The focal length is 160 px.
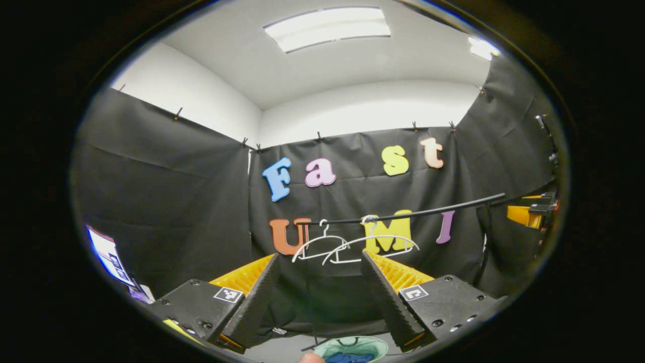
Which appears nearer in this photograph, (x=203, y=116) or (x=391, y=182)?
(x=391, y=182)

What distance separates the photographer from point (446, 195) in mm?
846

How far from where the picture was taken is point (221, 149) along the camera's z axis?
995 mm

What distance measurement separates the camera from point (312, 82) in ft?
6.629

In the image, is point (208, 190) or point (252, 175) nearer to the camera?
point (208, 190)

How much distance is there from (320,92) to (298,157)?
180.6 centimetres

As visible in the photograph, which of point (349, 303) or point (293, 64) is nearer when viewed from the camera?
point (349, 303)

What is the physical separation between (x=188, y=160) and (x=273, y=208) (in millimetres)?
704

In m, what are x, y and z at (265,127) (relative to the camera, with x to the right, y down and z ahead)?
(-0.889, -1.053, 2.332)

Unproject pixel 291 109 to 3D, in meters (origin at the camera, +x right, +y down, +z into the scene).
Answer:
(-0.472, -1.361, 2.279)

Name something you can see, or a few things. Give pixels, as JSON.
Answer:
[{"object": "black rail", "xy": [413, 214]}]

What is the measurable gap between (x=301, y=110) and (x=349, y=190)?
184.3cm

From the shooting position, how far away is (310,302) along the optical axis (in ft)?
2.741

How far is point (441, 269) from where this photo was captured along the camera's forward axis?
0.699 meters

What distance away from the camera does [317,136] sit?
1.303 m

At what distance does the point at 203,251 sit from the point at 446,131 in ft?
6.426

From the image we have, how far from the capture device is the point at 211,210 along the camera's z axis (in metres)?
0.806

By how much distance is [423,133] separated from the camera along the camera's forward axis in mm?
1062
